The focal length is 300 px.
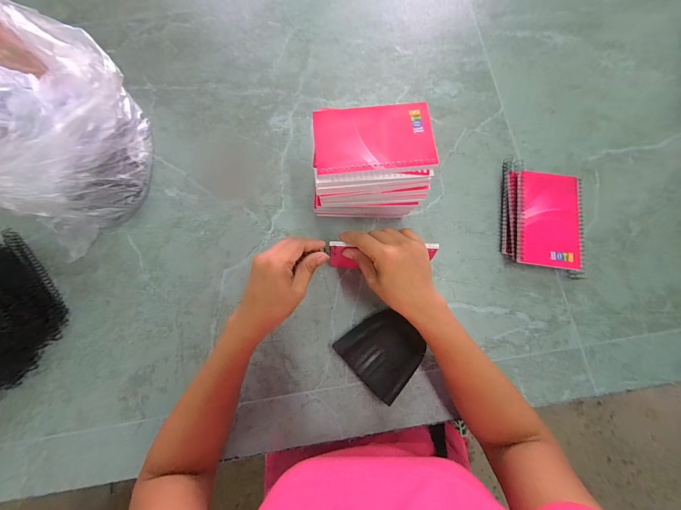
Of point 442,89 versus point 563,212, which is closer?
point 563,212

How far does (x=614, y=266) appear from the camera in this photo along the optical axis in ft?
1.42

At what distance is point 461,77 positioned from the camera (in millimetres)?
502

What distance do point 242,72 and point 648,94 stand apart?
680 mm

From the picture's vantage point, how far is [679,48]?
513 millimetres

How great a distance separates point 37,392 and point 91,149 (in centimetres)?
34.2

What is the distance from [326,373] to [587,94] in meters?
0.61

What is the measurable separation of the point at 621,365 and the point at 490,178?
1.031 feet

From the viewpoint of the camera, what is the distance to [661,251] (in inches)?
17.03

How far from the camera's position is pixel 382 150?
327 millimetres

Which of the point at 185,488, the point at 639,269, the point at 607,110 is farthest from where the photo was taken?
the point at 607,110

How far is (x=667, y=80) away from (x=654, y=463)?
1541mm

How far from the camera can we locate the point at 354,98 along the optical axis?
1.620ft

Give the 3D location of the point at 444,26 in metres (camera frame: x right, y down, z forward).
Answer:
(0.183, -0.404, 0.528)

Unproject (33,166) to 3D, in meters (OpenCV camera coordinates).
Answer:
(-0.379, -0.110, 0.368)

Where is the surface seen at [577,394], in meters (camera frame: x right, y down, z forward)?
(0.314, 0.185, 0.395)

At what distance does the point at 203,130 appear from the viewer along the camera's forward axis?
0.49 meters

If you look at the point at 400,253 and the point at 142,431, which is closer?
the point at 400,253

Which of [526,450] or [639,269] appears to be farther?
[639,269]

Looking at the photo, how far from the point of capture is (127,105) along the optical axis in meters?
0.42

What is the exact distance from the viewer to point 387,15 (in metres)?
0.54

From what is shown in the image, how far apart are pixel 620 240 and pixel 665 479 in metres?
1.53

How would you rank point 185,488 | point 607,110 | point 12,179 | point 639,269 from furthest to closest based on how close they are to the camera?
point 607,110, point 639,269, point 12,179, point 185,488
